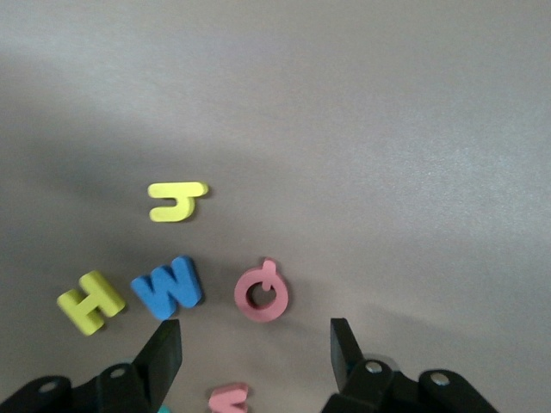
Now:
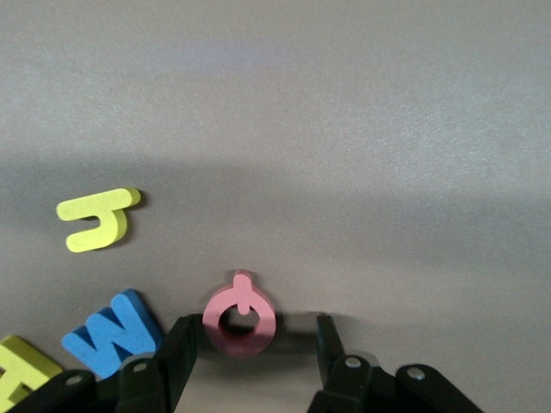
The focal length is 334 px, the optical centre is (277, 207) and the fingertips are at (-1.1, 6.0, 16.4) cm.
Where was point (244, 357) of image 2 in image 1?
[260, 321]
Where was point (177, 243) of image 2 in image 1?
[227, 229]
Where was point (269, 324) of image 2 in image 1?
[282, 302]
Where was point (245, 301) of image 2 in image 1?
[269, 281]
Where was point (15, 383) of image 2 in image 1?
[94, 304]
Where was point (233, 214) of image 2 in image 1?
[272, 216]
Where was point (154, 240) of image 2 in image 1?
[211, 223]
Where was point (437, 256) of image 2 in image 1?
[417, 277]
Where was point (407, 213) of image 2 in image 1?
[401, 241]
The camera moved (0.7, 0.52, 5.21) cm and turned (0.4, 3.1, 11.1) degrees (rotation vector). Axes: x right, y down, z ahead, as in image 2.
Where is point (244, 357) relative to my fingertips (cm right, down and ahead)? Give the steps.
Same point in image 1: (260, 321)
Lens distortion: small
With the camera's turn undone = (260, 321) rotated by (-0.4, -3.1, -11.1) degrees = (265, 327)
Disparity in y = 327 - 357 = -30 px
Pixels from centre = 327 - 207 = 120 px
Depth = (focal length * move down - pixels from centre * move ahead) / disparity = (334 * 0.52 - 120 * 5.21) / (-30) = (173.68 - 625.2) / (-30) = -451.52 / (-30) = 15.1 cm
Right of the camera = (x - centre x) * depth / focal length = (244 - 277) * 15.1 / 334 = -1.5 cm
Down from the camera = (y - centre y) * depth / focal length = (357 - 207) * 15.1 / 334 = 6.8 cm
Offset = (right, down, depth) - fingertips = (-1.5, 6.8, 15.1) - (-1.1, 6.0, 16.4) = (-0.4, 0.8, -1.3) cm
Between the fingers? yes
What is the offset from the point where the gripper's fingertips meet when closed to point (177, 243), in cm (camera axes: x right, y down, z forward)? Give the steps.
Same point in image 1: (227, 229)
Lens distortion: small
With the camera's turn undone = (227, 229) rotated by (-0.4, -3.1, -11.1) degrees = (214, 243)
Disparity in x = 214 - 177 = 37 px
Pixels from centre = 214 - 277 = -63 px
Depth = (focal length * move right - pixels from centre * move ahead) / disparity = (334 * 0.7 - (-63) * 5.21) / 37 = (233.8 - (-328.23)) / 37 = 562.03 / 37 = 15.2 cm
Right of the camera = (x - centre x) * depth / focal length = (177 - 277) * 15.2 / 334 = -4.6 cm
Down from the camera = (y - centre y) * depth / focal length = (243 - 207) * 15.2 / 334 = 1.6 cm
Offset = (right, down, depth) - fingertips = (-4.6, 1.6, 15.2) - (-1.1, 6.0, 16.4) = (-3.5, -4.4, -1.2) cm
Between the fingers? no
